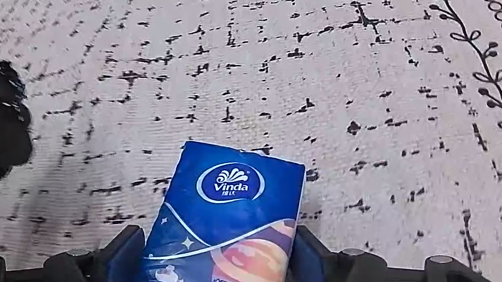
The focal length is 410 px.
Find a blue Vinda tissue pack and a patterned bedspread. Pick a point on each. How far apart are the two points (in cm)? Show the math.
Blue Vinda tissue pack: at (226, 234), depth ≈ 12.1 cm
Patterned bedspread: at (314, 21), depth ≈ 24.1 cm
Gap across the image ≈ 11.6 cm
Depth gap = 24.1 − 12.1 = 12.0 cm
Total distance = √(gap across the image² + depth gap²) = √(11.6² + 12.0²) = 16.7 cm
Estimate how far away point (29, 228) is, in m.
0.201
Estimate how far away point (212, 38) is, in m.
0.257
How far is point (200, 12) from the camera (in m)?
0.279
